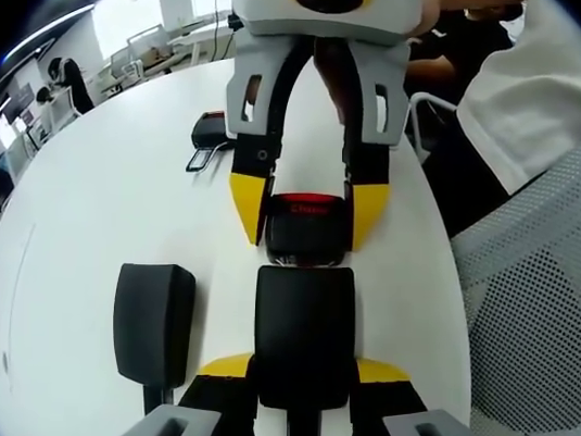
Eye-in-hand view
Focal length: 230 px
- sensor-to-spot at pixel (x=214, y=146) distance (m): 0.210
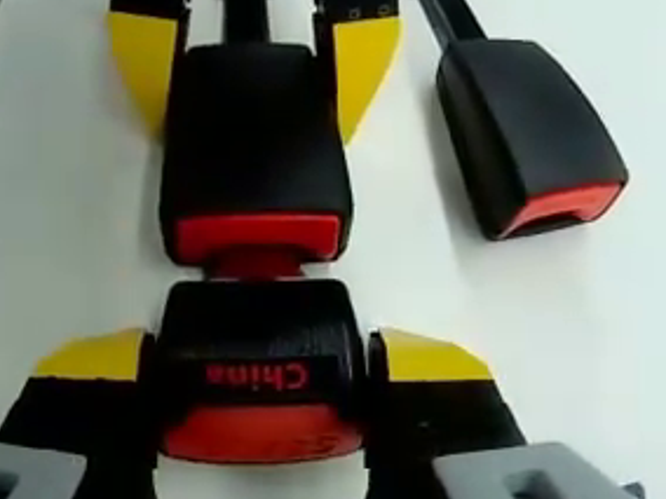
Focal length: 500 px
- sensor-to-spot at pixel (x=238, y=256) distance (m): 0.130
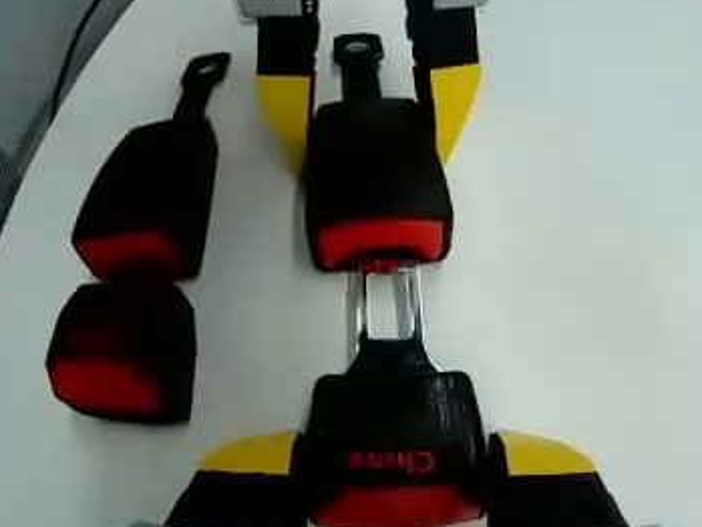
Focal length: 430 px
- sensor-to-spot at pixel (x=87, y=367) distance (m): 0.113
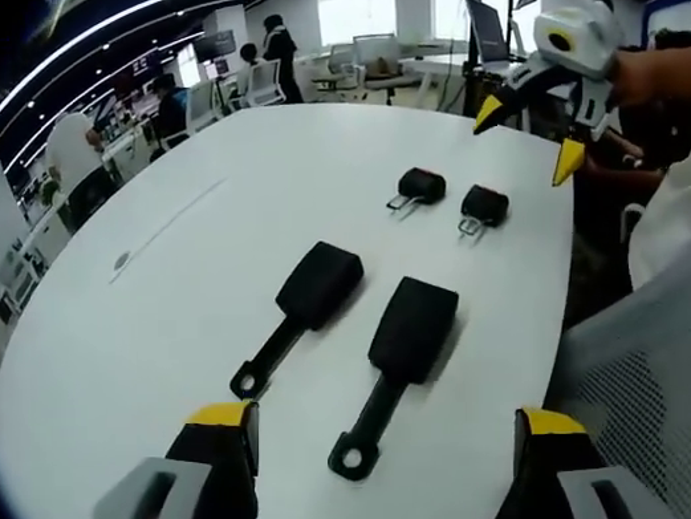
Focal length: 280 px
- sensor-to-spot at pixel (x=227, y=166) distance (m): 0.515
